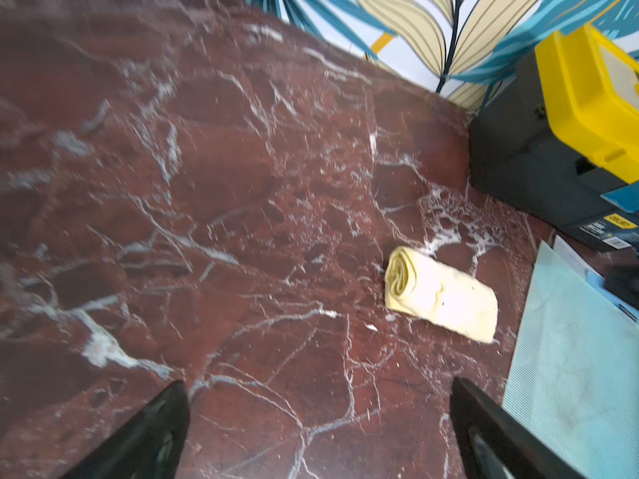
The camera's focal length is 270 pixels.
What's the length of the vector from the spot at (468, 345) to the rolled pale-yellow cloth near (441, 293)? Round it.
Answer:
They're about 9cm apart.
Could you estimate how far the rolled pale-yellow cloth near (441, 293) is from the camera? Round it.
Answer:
The depth is 30cm.
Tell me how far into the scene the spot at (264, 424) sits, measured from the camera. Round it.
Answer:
Somewhere near 24cm.
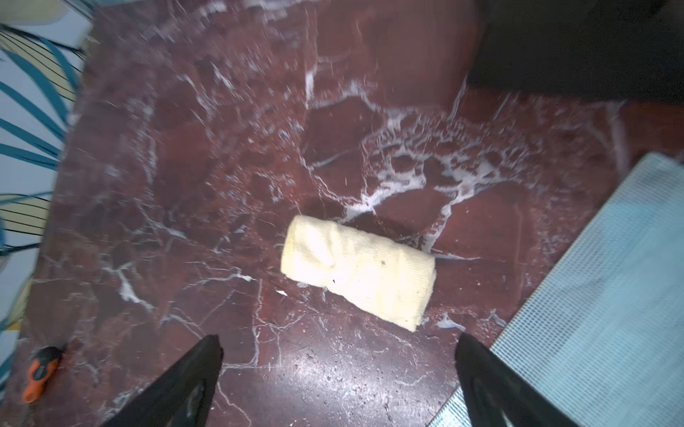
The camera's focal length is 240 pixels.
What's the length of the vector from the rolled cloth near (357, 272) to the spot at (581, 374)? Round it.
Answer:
They're about 21cm apart.
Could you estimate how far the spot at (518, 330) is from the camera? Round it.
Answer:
The depth is 22cm.
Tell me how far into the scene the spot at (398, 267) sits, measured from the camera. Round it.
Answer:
Somewhere near 22cm.
